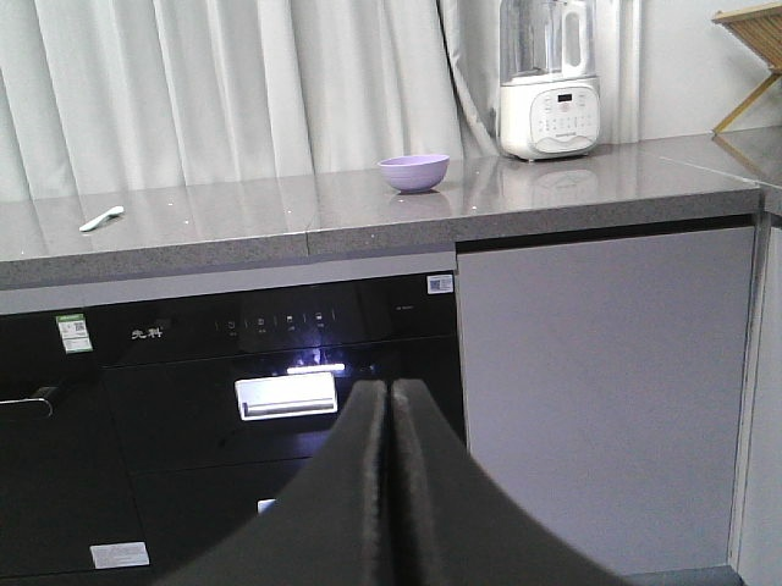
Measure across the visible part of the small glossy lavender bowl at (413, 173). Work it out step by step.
True size: about 11.3 cm
Endpoints: (383, 176), (444, 171)
Apparent size = sqrt((444 - 383)^2 + (176 - 171)^2) = 61 px
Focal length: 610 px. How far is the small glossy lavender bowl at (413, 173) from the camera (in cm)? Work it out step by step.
Distance = focal length * true size / apparent size = 610 * 11.3 / 61 = 113.0 cm
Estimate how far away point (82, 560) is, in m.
1.138
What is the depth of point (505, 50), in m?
1.466
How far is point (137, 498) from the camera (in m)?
1.098
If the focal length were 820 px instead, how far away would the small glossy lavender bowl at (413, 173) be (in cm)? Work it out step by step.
Distance = focal length * true size / apparent size = 820 * 11.3 / 61 = 151.9 cm
